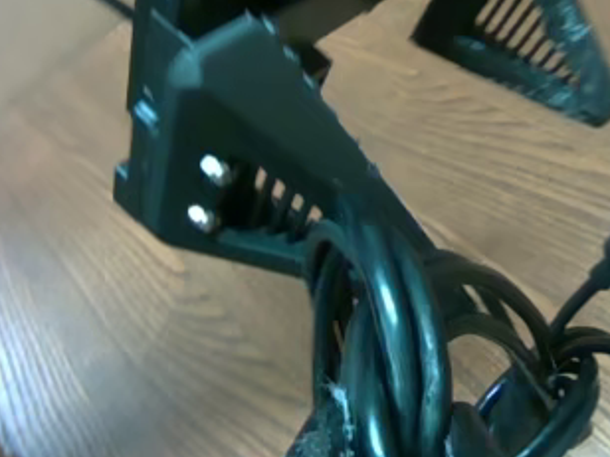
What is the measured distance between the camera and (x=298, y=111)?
0.404 ft

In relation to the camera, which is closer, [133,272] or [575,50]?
[575,50]

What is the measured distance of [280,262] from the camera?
15.7 cm

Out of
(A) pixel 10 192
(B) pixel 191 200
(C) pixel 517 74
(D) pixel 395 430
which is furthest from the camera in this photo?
(A) pixel 10 192

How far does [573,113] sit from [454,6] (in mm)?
53

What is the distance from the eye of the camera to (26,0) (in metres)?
0.861

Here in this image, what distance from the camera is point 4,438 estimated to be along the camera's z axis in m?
0.565

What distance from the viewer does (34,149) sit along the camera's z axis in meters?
0.813

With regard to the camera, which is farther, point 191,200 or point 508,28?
point 508,28

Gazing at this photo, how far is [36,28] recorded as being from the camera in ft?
2.897

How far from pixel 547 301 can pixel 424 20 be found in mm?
272

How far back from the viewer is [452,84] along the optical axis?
586 millimetres

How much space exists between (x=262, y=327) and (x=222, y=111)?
1.343 feet

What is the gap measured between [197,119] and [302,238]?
44mm

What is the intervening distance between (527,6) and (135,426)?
0.436 metres

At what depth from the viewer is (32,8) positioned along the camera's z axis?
86.8cm

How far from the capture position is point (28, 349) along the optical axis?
61.4 cm

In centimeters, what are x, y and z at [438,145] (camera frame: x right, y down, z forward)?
(11.8, -7.3, 55.0)

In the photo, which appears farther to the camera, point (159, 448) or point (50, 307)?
point (50, 307)

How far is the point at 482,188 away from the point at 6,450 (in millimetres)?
428

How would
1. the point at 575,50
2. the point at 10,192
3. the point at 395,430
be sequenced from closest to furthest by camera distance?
the point at 395,430 → the point at 575,50 → the point at 10,192

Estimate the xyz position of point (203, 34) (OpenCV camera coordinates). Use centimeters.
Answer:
(-2.2, -4.4, 14.9)

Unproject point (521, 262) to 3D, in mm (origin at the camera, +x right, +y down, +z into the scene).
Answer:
(158, 25, 451)
